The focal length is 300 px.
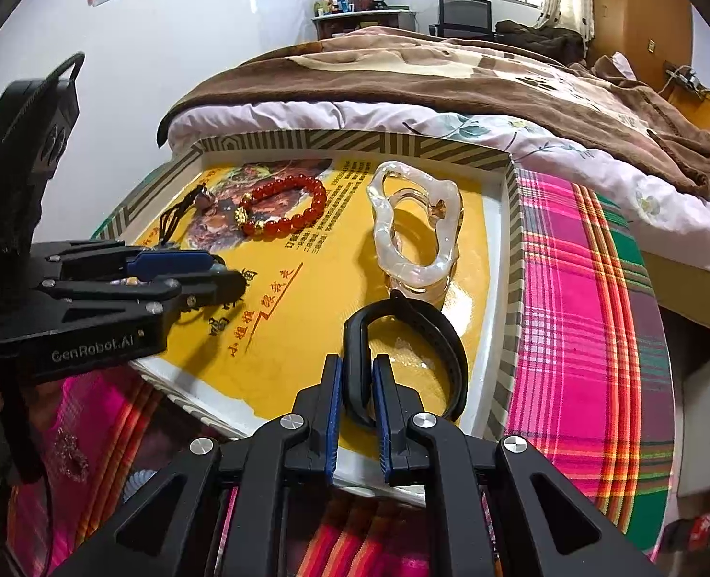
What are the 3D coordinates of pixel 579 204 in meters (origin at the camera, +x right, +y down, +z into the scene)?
(0.198, -0.074, 0.197)

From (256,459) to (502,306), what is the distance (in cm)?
12.9

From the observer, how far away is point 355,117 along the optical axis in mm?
467

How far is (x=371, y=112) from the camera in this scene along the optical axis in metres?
0.459

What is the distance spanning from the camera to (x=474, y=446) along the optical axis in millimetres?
71

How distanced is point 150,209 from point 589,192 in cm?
44.1

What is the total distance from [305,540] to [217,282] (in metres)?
0.133

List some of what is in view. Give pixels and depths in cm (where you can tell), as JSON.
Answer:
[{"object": "plaid cloth", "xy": [587, 304], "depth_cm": 14.2}, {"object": "black band", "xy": [405, 352]}]

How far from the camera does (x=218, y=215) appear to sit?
0.741 feet

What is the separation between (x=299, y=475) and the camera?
0.065 meters

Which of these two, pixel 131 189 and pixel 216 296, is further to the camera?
pixel 131 189

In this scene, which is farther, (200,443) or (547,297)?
(547,297)

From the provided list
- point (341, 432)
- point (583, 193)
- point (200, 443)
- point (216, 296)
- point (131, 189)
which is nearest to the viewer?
point (200, 443)

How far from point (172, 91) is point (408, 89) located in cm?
127.7

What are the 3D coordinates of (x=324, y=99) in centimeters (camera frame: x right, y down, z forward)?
(-6.4, -39.1, 51.8)

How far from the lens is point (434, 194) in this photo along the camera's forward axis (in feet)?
0.505

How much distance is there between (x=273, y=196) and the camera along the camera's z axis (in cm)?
23.0

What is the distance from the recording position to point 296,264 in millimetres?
181
